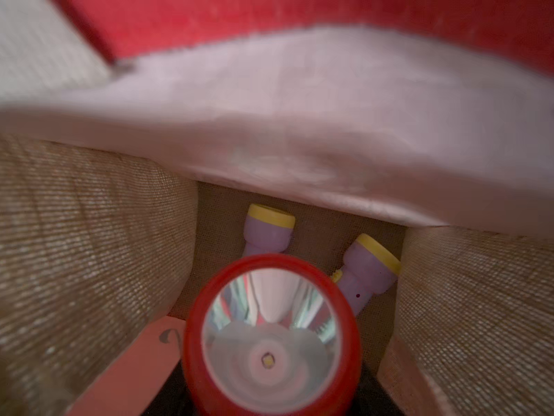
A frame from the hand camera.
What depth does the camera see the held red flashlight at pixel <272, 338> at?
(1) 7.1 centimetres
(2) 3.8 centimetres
1
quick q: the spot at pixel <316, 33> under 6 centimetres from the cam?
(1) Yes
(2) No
1
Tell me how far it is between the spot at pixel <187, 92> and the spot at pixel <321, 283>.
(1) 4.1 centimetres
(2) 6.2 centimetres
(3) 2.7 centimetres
2
